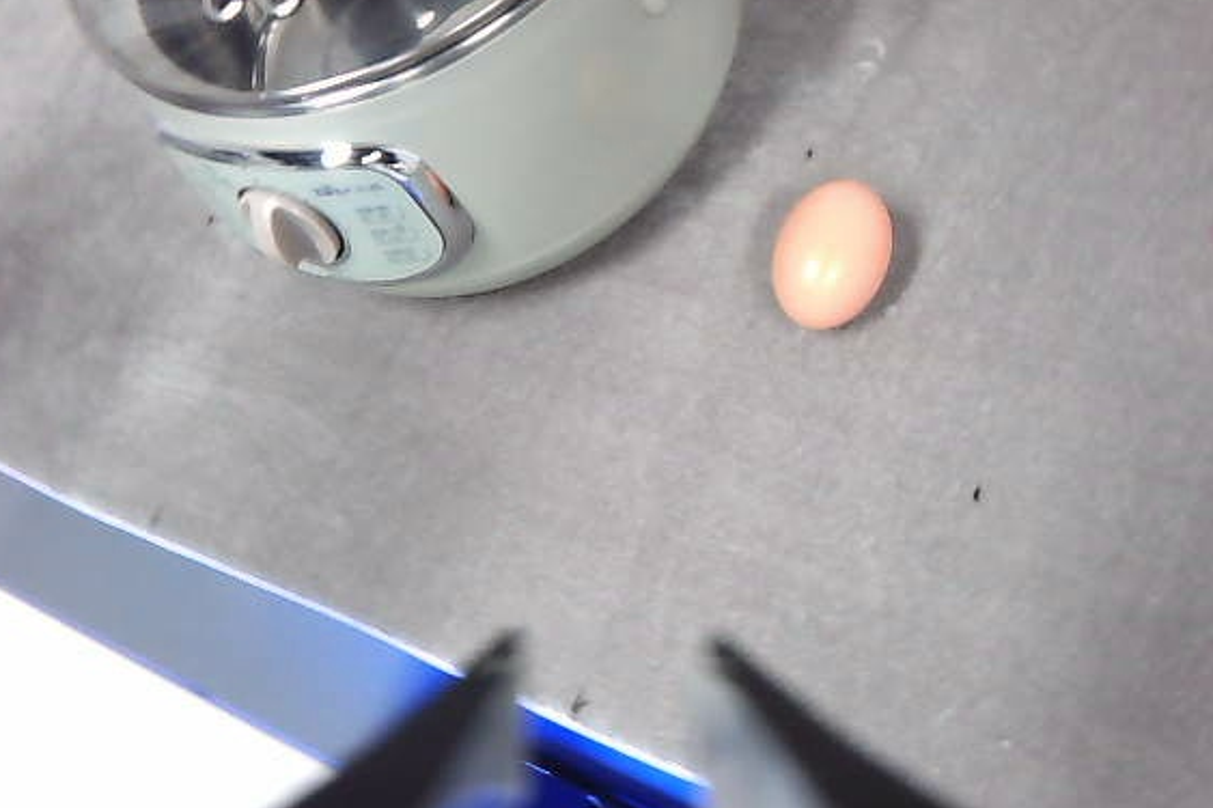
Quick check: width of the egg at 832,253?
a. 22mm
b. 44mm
b

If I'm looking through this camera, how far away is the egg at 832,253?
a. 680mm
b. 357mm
b

